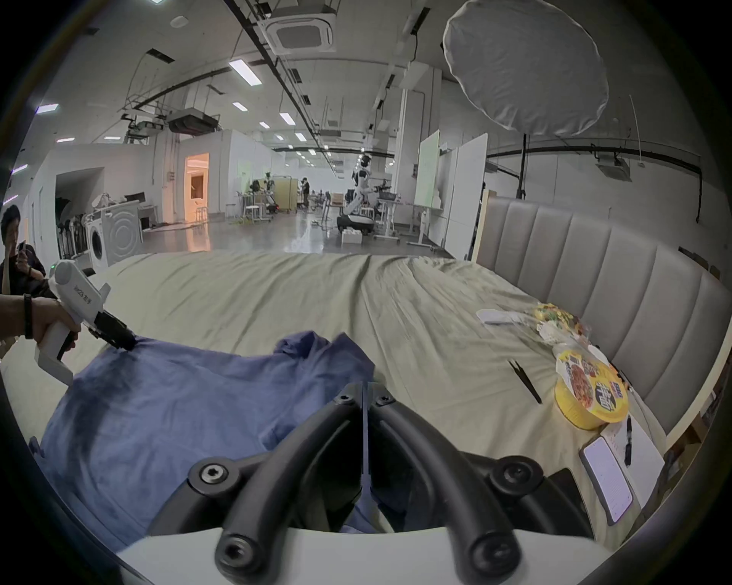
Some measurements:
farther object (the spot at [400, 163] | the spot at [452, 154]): the spot at [400, 163]
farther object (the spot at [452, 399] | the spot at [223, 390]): the spot at [452, 399]
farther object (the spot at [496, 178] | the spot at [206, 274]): the spot at [496, 178]
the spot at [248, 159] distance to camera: 5.71 m
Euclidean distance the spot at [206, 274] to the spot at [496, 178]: 9.76 m
